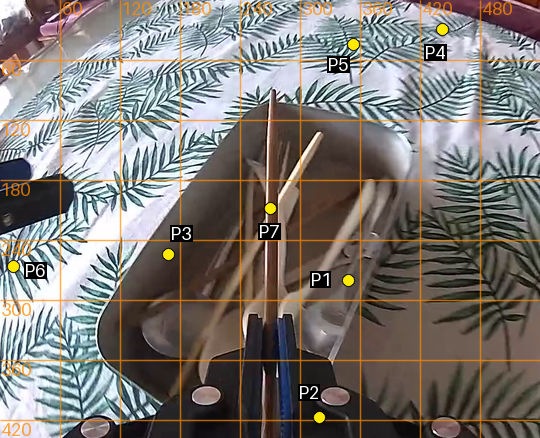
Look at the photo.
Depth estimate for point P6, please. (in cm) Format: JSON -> {"value_cm": 27.6}
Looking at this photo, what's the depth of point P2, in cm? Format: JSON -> {"value_cm": 6.8}
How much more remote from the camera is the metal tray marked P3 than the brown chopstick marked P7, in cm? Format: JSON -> {"value_cm": 6.1}
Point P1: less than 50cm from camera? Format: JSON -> {"value": true}
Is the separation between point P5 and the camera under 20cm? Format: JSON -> {"value": false}
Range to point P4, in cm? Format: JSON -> {"value_cm": 40.6}
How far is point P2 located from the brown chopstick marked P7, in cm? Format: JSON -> {"value_cm": 9.8}
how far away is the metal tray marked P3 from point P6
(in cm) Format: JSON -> {"value_cm": 19.7}
